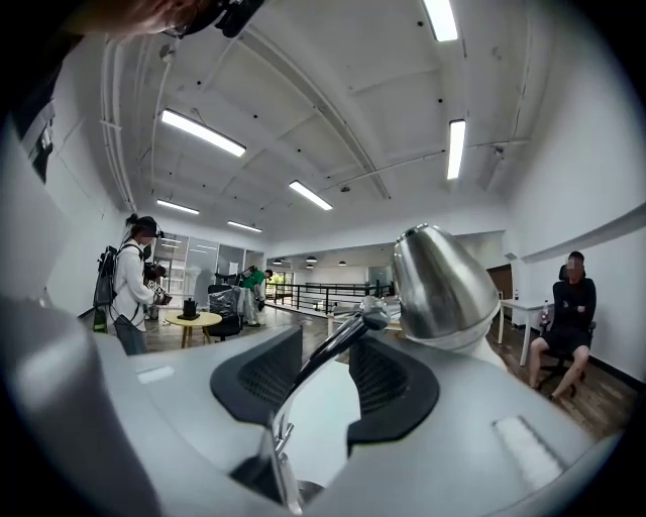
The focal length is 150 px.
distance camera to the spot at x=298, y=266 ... 5.6 m.
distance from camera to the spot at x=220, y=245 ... 5.1 m.
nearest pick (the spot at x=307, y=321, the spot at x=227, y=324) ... The spot at x=227, y=324.
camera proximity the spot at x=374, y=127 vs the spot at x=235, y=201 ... The spot at x=374, y=127.
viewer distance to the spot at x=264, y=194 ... 4.3 m.
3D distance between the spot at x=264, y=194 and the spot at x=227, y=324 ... 3.8 m.
